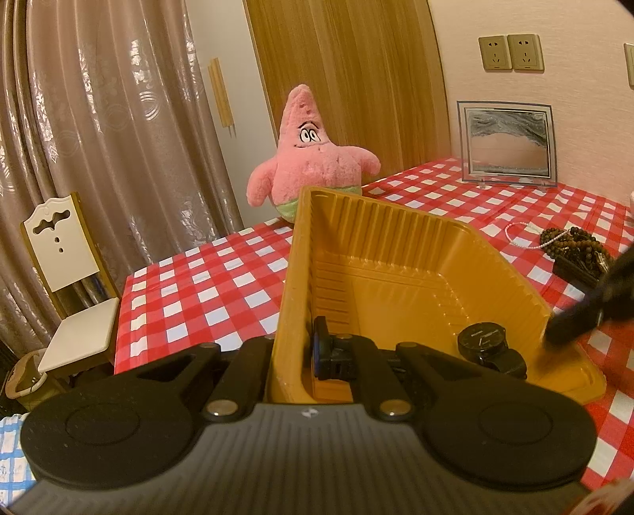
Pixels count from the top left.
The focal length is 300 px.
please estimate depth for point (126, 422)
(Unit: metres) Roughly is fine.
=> 0.05 metres.
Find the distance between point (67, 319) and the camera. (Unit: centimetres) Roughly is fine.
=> 101 centimetres.
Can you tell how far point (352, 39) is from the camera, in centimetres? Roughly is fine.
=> 51 centimetres.
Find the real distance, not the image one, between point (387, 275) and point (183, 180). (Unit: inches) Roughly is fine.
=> 46 inches.
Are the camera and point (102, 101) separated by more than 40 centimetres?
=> Yes.
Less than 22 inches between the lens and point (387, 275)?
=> Yes.
